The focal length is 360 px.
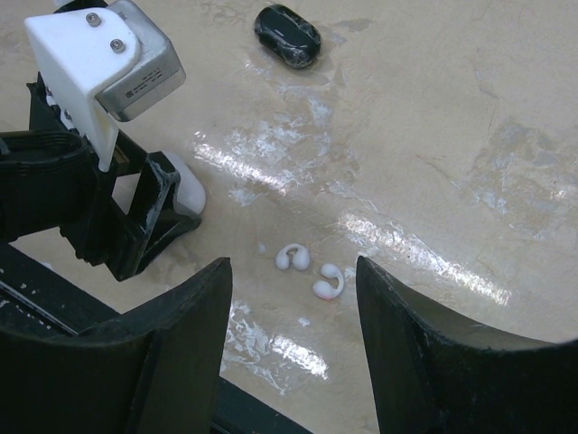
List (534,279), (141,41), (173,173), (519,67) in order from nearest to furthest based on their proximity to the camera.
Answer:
1. (141,41)
2. (173,173)
3. (534,279)
4. (519,67)

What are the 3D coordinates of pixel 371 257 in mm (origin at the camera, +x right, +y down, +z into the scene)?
(61, 28, 287)

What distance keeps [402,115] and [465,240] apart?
0.382 feet

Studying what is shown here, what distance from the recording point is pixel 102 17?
0.153m

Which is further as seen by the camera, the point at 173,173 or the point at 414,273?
the point at 414,273

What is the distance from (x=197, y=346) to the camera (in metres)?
0.097

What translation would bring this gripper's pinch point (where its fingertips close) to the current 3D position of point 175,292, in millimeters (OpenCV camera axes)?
(-33, 2, -48)

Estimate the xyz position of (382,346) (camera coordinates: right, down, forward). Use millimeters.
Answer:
(25, 36, 103)

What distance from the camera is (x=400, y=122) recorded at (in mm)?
303

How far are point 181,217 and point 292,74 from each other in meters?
0.164

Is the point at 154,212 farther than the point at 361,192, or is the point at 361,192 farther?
the point at 361,192

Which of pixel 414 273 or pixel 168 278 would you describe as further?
pixel 168 278

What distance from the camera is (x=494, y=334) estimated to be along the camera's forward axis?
0.069 m

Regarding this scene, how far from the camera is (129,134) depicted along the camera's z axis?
13.26 inches

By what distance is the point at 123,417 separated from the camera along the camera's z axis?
0.203ft

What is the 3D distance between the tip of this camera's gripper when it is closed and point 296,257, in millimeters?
134

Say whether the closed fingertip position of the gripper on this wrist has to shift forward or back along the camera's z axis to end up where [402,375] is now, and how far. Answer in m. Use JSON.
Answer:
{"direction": "back", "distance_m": 0.065}

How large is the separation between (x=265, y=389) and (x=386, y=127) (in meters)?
0.239

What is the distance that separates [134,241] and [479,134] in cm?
27.6

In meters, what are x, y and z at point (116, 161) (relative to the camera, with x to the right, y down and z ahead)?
(-0.097, -0.033, 0.191)

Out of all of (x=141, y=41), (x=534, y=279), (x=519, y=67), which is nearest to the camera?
(x=141, y=41)

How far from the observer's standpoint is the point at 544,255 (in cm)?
26.9

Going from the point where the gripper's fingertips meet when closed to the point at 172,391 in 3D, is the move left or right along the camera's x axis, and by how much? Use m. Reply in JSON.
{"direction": "left", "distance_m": 0.026}

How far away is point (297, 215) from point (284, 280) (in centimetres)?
5.5

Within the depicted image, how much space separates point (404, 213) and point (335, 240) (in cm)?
6.0

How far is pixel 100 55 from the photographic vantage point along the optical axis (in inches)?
6.03

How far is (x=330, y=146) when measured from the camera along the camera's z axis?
0.308 metres
